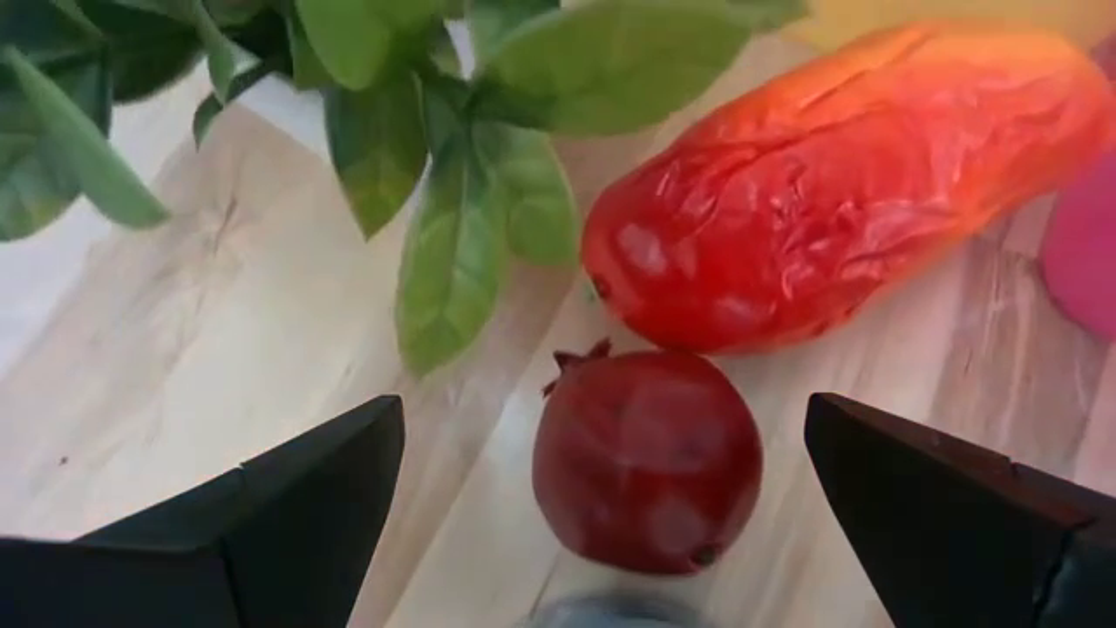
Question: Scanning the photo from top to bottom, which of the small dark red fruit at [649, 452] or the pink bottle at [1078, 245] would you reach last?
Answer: The small dark red fruit.

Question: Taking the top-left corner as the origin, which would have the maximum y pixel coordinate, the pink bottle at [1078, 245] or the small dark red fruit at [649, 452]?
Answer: The small dark red fruit.

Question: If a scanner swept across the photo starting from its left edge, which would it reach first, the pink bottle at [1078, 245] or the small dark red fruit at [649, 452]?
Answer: The small dark red fruit.

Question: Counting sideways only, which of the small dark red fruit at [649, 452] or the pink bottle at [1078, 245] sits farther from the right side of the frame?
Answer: The small dark red fruit.

